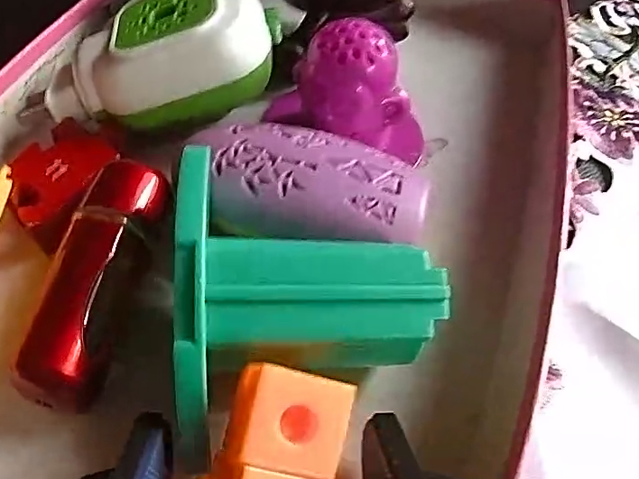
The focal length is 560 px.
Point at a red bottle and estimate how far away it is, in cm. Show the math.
Position in the image: (89, 280)
Endpoints: (52, 268), (131, 297)
Size in pixels = √((131 - 52)² + (297 - 268)²) = 84 px
Actual size ≈ 2.1 cm
Distance from the camera = focal length × actual size / size in pixels = 560 × 2.1 / 84 = 14.0 cm
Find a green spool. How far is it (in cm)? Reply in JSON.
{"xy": [279, 290], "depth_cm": 11.6}
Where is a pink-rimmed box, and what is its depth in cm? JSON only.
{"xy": [545, 154], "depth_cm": 16.6}
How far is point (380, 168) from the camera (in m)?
0.145
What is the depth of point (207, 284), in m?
0.115
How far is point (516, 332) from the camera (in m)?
0.134
